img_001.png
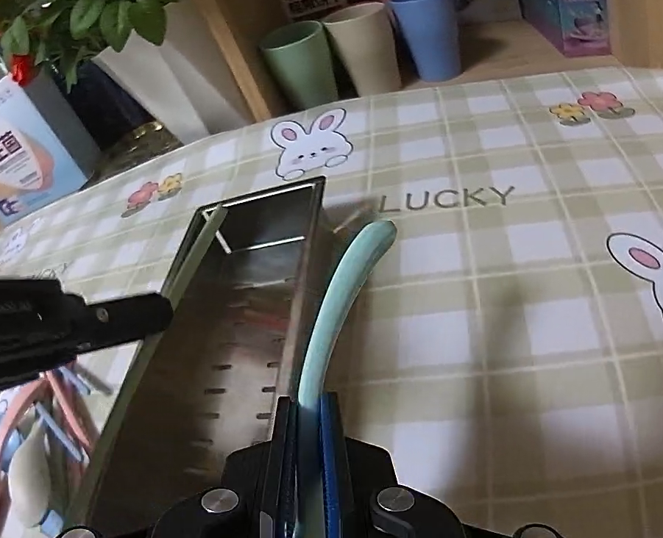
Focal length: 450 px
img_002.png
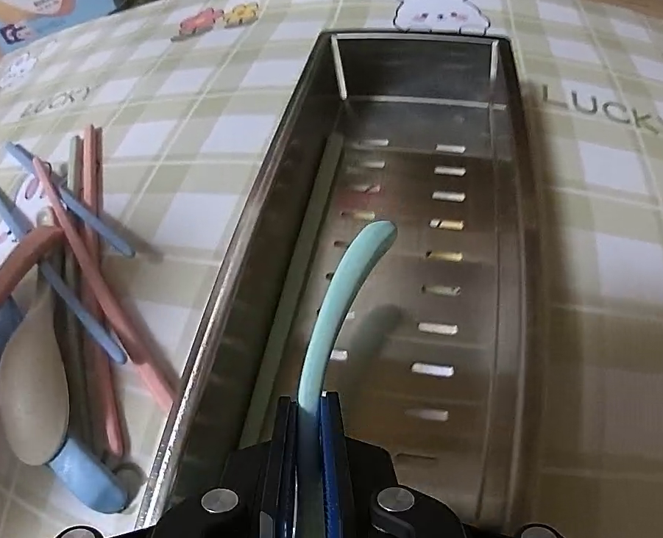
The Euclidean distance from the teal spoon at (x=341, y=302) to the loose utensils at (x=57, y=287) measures 137 mm.
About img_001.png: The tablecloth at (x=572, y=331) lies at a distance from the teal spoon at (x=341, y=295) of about 134 mm.
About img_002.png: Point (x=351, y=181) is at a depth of 205 mm.
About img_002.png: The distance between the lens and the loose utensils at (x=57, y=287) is 180 mm.
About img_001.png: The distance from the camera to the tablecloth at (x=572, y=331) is 197 mm.
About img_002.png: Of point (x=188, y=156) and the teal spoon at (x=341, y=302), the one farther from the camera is point (x=188, y=156).
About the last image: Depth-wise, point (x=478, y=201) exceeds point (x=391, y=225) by 45 mm.
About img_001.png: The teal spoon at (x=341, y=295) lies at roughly 131 mm from the camera.
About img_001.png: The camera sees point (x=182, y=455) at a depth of 211 mm.
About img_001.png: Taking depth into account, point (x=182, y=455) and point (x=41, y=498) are 92 mm apart.
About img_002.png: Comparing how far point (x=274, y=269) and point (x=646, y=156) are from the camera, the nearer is point (x=274, y=269).
